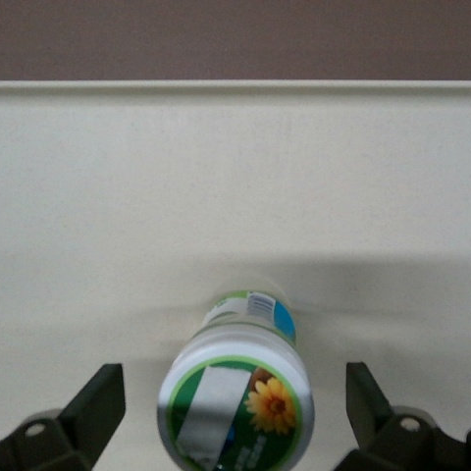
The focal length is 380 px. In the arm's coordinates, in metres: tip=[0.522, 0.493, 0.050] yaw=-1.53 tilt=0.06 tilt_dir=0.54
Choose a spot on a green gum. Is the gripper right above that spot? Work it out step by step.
Green gum: pixel (236, 397)
Spot straight below the gripper: (236, 365)
Gap right in the image ~ 0.003 m
Gap up in the image ~ 0.002 m
Image right, in the arm's axes = (cos(yaw), sin(yaw)) = (cos(-1.53), sin(-1.53)) = (0.041, -0.999)
Image up, in the arm's axes = (-sin(yaw), cos(yaw)) = (0.999, 0.041)
Move = gap right * image right + gap up * image up = 0.003 * (0.041, -0.999) + 0.002 * (0.999, 0.041) = (0.002, -0.003) m
Goal = tip + move = (0.522, 0.493) + (0.002, -0.003) = (0.524, 0.490) m
Distance to move = sqrt(0.002**2 + (-0.003)**2) = 0.004 m
Lined up (within 0.02 m)? 0.004 < 0.02, so yes
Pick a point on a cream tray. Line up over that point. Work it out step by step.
Cream tray: pixel (413, 196)
Spot straight below the gripper: (236, 365)
Gap right in the image ~ 0.091 m
Gap up in the image ~ 0.069 m
Image right, in the arm's axes = (cos(yaw), sin(yaw)) = (cos(-1.53), sin(-1.53)) = (0.041, -0.999)
Image up, in the arm's axes = (-sin(yaw), cos(yaw)) = (0.999, 0.041)
Move = gap right * image right + gap up * image up = 0.091 * (0.041, -0.999) + 0.069 * (0.999, 0.041) = (0.073, -0.088) m
Goal = tip + move = (0.522, 0.493) + (0.073, -0.088) = (0.595, 0.405) m
Distance to move = sqrt(0.073**2 + (-0.088)**2) = 0.114 m
Already lined up (within 0.02 m)? 0.114 >= 0.02, so no
